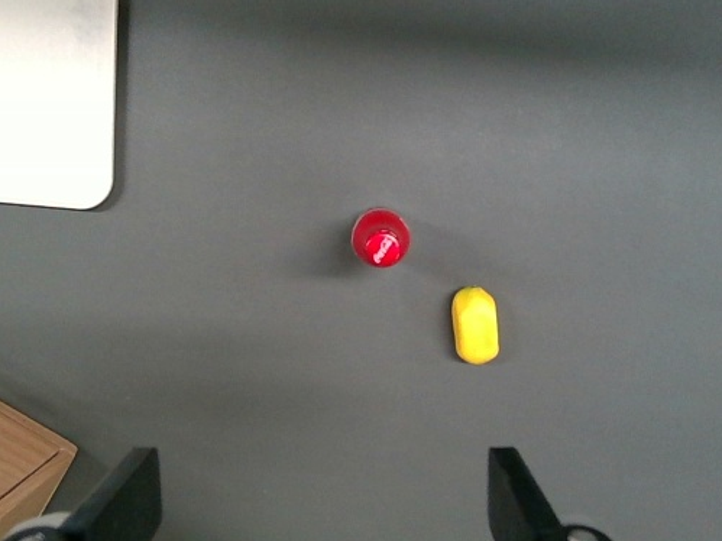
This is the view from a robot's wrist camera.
Please tell me the depth of point column 216, row 57 as seen from the camera.
Answer: approx. 57.5 cm
What depth does the camera see point column 38, row 81 at?
Answer: approx. 57.8 cm
Tell me the distance between the camera and point column 45, row 91.
Answer: approx. 58.0 cm
how much further back is point column 104, row 271 compared to point column 3, row 527
Answer: approx. 8.8 cm
How far is point column 491, row 110 from where the picture was taken?
Answer: approx. 58.3 cm
